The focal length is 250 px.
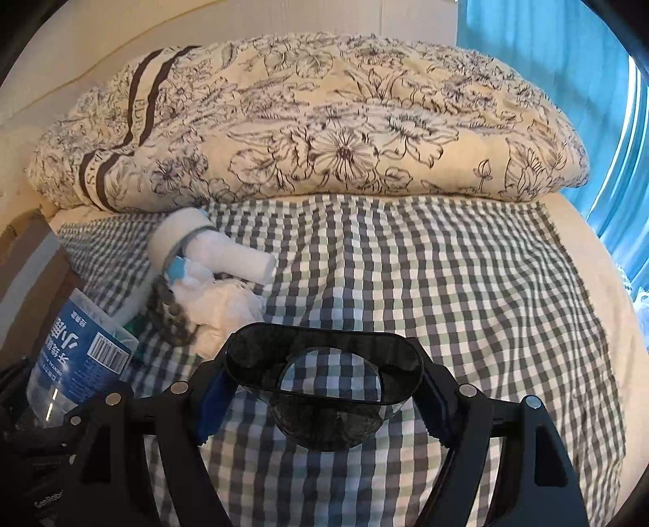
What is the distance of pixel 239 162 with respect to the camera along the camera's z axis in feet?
0.987

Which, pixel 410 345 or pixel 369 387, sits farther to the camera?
pixel 369 387

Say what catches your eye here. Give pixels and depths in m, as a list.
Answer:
- black holder (325, 365): 0.182 m

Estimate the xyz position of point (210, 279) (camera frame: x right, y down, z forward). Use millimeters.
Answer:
(-107, 6, 218)

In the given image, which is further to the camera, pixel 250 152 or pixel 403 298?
pixel 250 152

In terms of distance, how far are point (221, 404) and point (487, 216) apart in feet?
1.130

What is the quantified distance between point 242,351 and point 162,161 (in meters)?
0.392

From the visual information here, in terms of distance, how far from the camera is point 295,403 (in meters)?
0.080

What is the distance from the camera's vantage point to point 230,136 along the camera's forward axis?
0.309 meters

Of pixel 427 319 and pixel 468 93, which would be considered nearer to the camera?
pixel 427 319

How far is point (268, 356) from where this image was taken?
104 mm

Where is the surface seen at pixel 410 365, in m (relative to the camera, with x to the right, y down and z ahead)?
(0.034, 0.036, 0.089)

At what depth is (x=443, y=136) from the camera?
0.277 metres

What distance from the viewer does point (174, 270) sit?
0.203m

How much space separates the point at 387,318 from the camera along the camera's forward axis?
0.206 meters

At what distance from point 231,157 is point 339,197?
0.521ft

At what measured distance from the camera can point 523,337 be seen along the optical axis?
171 mm

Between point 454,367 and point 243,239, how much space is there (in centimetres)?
25.1
